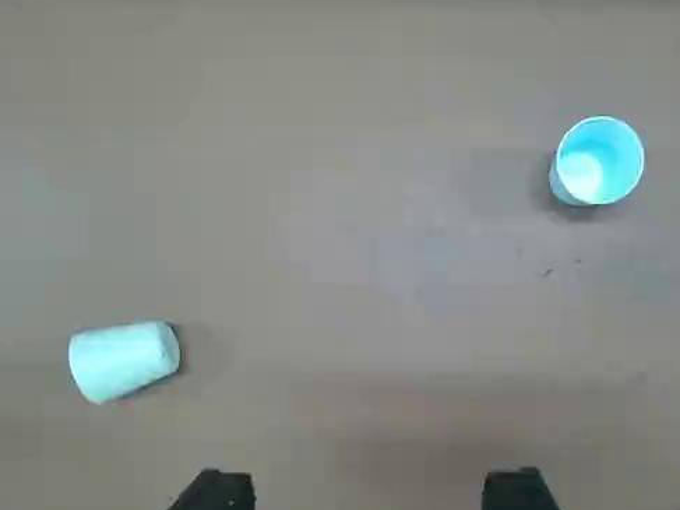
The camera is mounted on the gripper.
The width across the pale mint-green plastic cup near x=120, y=359 works out to 7 cm.
